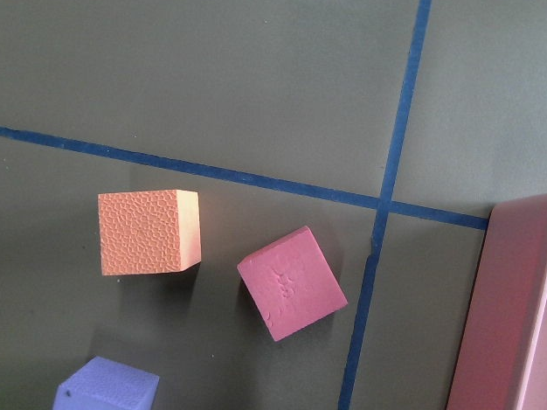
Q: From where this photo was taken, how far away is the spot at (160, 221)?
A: 29.3 cm
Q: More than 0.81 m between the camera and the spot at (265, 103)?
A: no
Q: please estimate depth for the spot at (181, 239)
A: 29.5 cm
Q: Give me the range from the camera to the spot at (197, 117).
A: 35.2 cm
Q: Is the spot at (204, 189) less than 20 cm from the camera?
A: no
